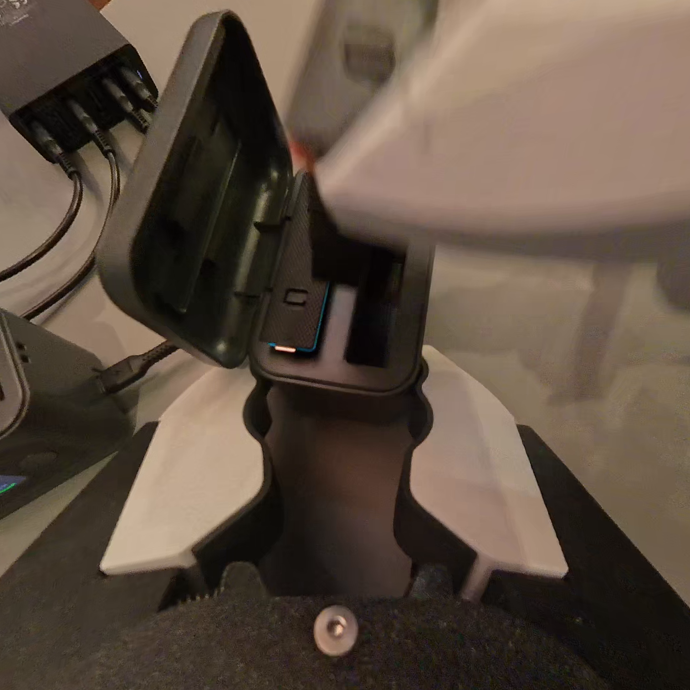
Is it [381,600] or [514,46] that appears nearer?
[514,46]

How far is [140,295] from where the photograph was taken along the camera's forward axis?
0.068 meters

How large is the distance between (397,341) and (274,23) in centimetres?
23.5

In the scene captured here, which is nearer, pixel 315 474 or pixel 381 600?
pixel 381 600

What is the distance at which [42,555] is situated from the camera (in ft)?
0.188

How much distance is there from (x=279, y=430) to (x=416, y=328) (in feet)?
0.237

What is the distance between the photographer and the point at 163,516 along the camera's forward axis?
6.4 cm

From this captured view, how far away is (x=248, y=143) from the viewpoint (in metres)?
0.112

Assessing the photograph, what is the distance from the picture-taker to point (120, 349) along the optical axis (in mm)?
159

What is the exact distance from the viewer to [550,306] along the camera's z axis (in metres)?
0.153

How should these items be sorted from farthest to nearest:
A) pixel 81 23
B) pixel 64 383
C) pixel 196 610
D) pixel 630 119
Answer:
pixel 81 23 → pixel 64 383 → pixel 196 610 → pixel 630 119

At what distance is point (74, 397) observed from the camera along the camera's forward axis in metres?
0.120

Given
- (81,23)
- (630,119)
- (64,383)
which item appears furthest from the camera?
(81,23)

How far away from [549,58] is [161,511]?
0.079 metres

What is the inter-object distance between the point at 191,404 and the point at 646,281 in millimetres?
179

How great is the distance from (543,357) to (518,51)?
13.9 cm

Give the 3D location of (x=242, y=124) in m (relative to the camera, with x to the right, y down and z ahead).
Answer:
(-0.028, -0.060, 0.107)

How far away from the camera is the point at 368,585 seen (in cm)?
11.8

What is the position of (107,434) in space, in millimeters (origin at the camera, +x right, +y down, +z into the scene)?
(-87, 34, 131)

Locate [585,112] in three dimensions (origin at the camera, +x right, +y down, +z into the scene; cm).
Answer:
(1.5, -1.4, 2.5)

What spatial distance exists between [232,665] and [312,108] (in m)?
0.066

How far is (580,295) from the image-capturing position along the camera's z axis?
0.506ft
